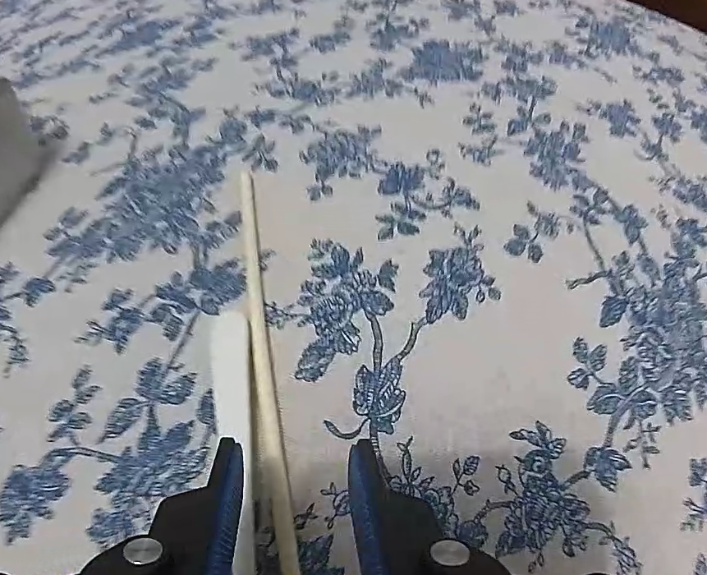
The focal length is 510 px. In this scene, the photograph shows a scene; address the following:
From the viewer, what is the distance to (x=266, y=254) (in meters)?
0.197

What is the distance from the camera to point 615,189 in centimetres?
23.0

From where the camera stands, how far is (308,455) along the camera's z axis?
0.148 metres

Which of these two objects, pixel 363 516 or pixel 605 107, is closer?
pixel 363 516

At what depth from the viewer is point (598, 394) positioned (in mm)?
162

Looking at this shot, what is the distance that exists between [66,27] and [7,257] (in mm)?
308

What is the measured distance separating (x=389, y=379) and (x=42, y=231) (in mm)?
174

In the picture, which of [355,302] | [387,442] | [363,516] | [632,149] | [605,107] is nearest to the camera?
[363,516]

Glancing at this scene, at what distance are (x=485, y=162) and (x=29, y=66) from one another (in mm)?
362

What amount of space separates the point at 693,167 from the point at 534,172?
4.75 inches

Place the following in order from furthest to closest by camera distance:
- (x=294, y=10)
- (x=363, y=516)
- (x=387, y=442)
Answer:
1. (x=294, y=10)
2. (x=387, y=442)
3. (x=363, y=516)

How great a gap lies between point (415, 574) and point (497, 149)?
0.214 m

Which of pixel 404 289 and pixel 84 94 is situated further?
pixel 84 94

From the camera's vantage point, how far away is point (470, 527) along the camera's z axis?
0.135 metres

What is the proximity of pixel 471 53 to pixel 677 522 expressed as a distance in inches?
11.52

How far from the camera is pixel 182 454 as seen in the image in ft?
0.481

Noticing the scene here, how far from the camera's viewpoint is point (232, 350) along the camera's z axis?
0.548 feet

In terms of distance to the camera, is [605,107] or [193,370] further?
[605,107]

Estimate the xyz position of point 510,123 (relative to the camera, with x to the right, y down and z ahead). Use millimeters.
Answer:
(86, -90, 257)

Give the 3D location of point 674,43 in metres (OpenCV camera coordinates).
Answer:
(0.316, -0.240, 0.376)

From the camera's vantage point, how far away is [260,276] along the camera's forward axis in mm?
190

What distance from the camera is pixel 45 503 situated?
13.2cm

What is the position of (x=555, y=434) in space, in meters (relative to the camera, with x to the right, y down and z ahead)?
(0.068, 0.047, 0.153)
